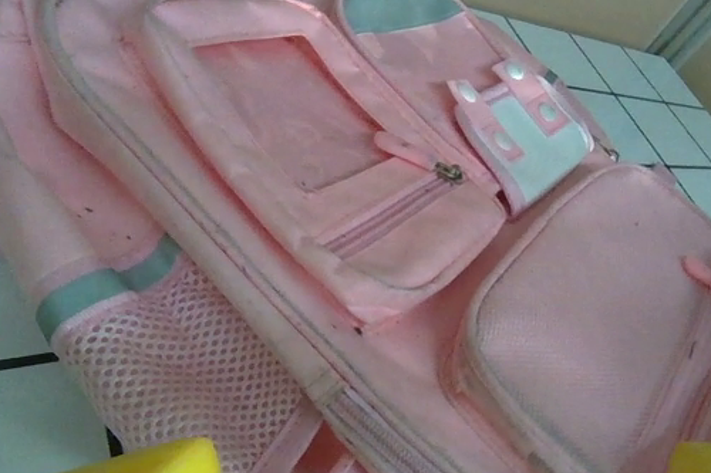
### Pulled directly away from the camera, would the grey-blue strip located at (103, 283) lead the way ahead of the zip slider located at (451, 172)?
no

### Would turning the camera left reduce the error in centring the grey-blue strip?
yes

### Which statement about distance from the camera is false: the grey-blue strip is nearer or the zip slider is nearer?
the zip slider is nearer

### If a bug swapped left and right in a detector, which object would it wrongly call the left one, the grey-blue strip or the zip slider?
the zip slider

